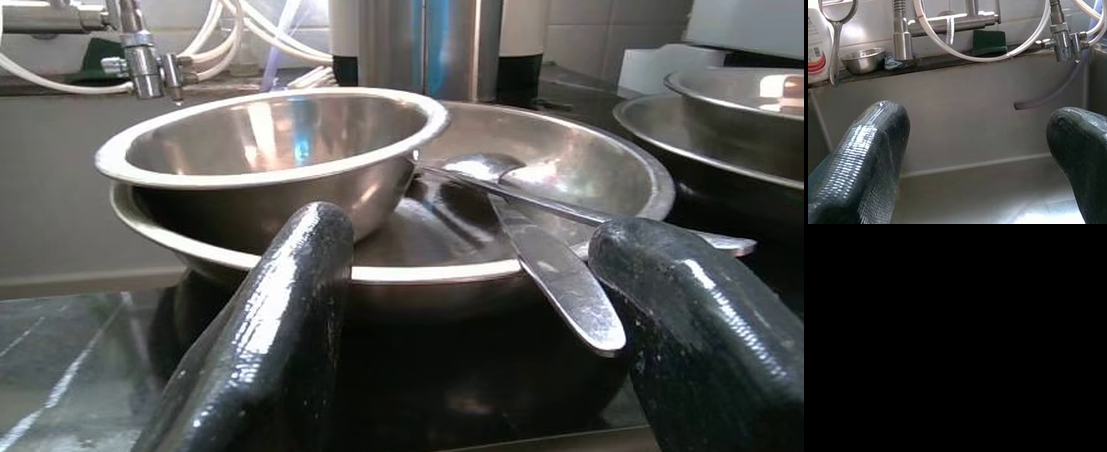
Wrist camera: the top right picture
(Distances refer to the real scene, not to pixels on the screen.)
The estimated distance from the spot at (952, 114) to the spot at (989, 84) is 9.2 centimetres.
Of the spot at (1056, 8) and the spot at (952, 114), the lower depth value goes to the spot at (1056, 8).
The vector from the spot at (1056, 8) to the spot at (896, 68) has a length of 28.6 centimetres.
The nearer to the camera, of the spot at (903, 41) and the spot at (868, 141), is the spot at (868, 141).
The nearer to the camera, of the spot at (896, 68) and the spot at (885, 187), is the spot at (885, 187).
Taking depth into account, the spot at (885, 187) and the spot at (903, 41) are 27.9 centimetres apart.
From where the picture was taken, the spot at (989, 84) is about 53.7 centimetres away.
